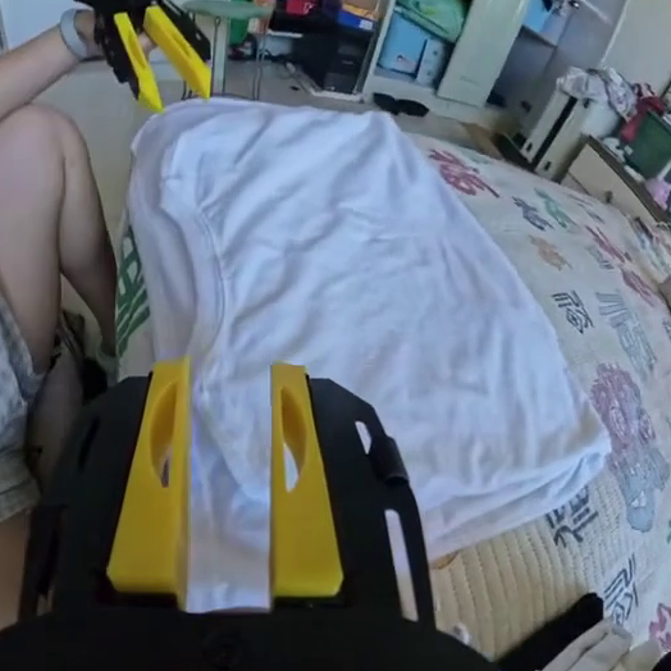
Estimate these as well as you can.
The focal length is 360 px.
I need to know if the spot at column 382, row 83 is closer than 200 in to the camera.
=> yes
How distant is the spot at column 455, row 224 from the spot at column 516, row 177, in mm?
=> approx. 384 mm
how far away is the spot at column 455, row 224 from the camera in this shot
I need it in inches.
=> approx. 18.4 in
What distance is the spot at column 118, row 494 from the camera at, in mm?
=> approx. 60 mm
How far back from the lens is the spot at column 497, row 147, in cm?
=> approx. 188.4 cm
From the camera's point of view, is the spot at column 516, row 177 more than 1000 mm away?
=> no
